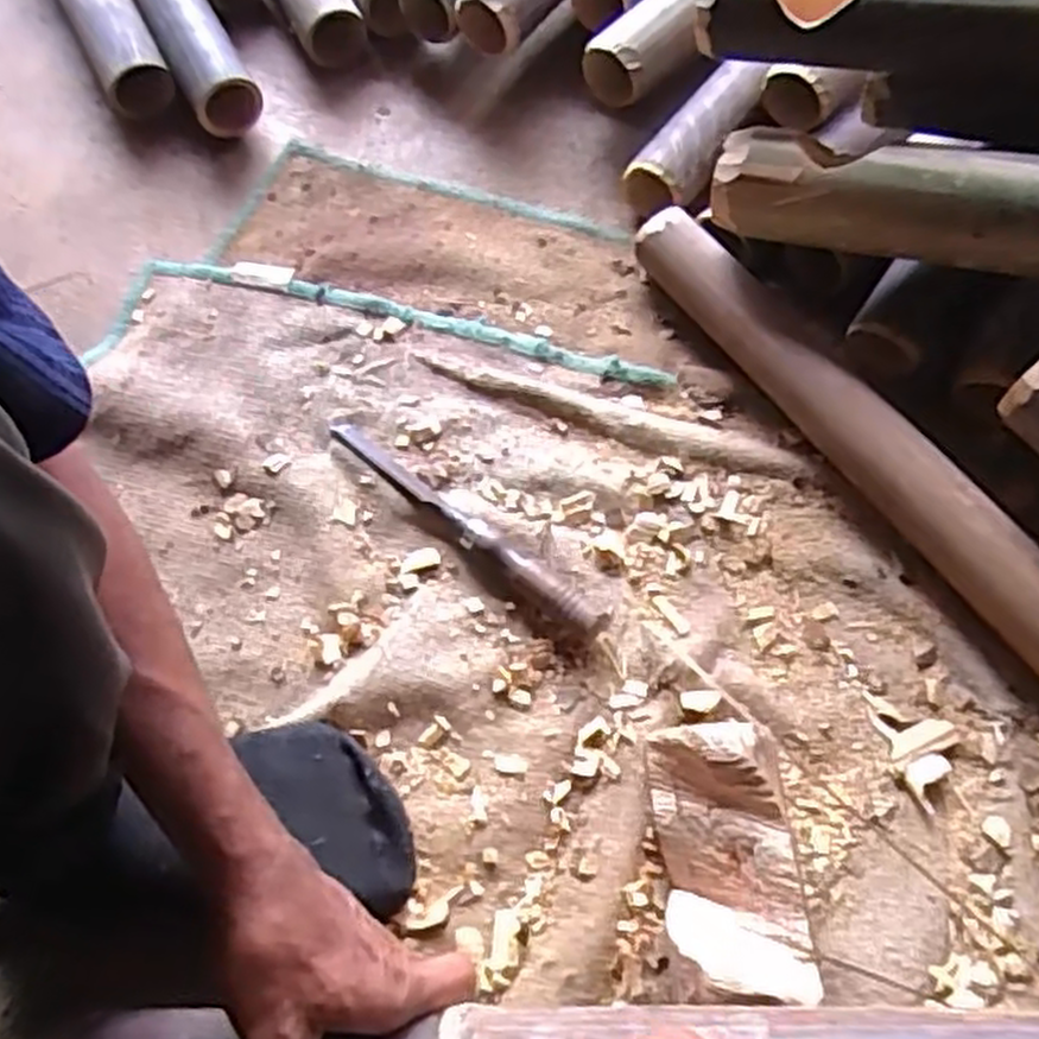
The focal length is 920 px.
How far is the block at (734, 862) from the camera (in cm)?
48.8
